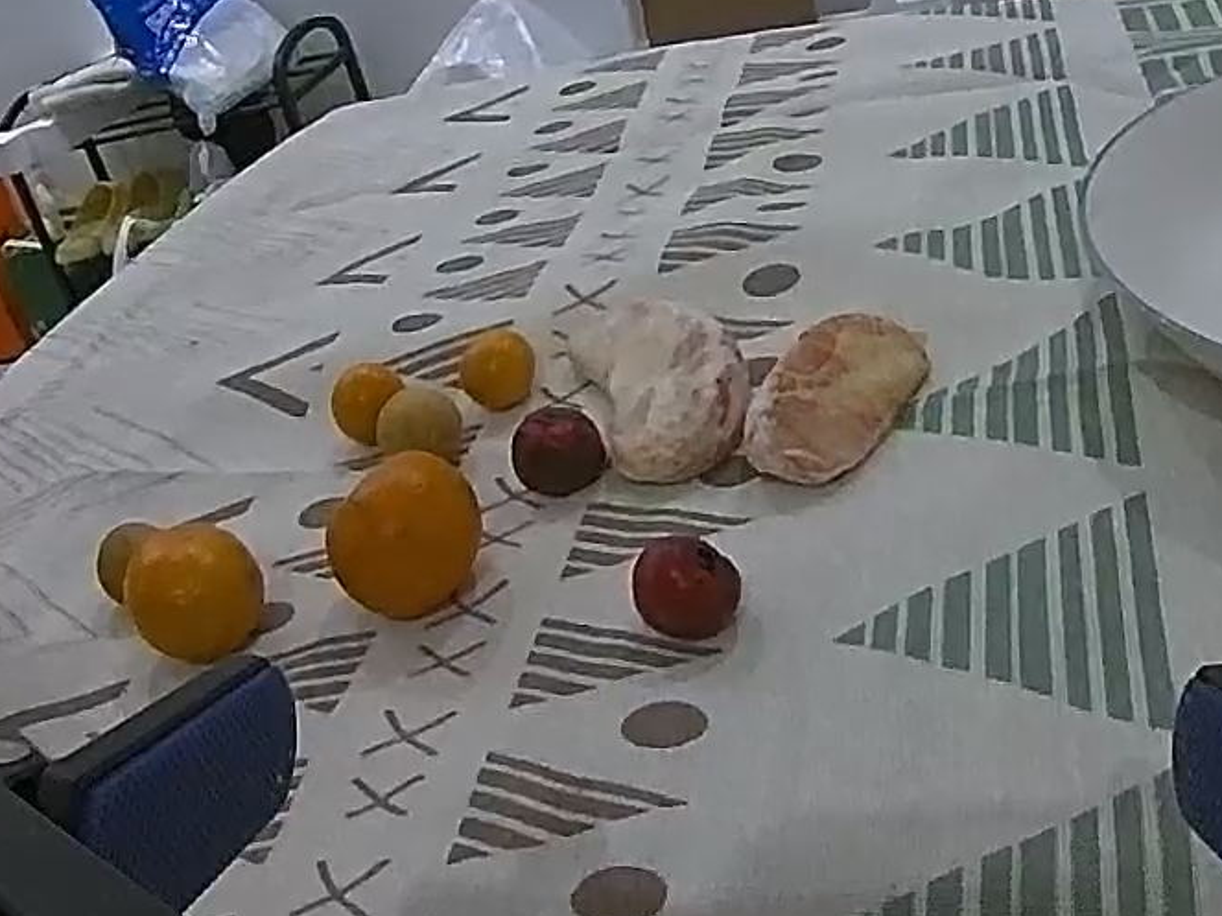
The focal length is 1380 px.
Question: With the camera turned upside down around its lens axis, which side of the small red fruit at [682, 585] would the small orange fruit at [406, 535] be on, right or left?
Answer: Right.

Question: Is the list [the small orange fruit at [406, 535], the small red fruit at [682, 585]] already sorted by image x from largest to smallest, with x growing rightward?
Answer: No.

